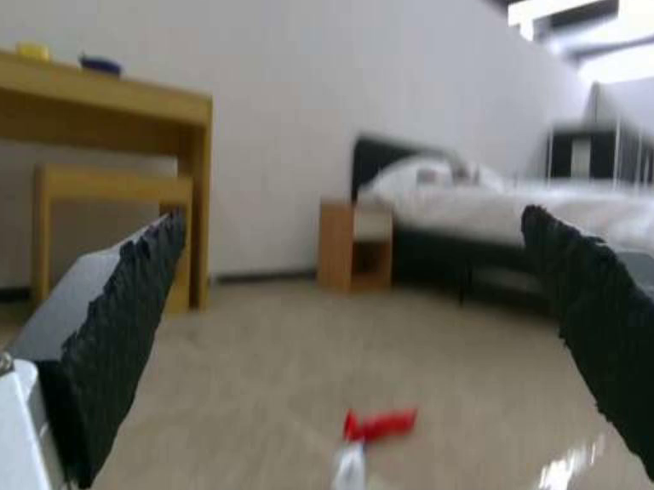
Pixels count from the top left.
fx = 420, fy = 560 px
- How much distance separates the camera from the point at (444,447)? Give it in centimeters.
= 99.6
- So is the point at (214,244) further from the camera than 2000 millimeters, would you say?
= yes
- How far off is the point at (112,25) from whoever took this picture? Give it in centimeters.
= 201.6
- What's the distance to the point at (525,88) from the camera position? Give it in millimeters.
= 4668
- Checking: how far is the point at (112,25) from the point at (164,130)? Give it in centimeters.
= 48.1
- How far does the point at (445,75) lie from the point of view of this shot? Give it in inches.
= 146.8
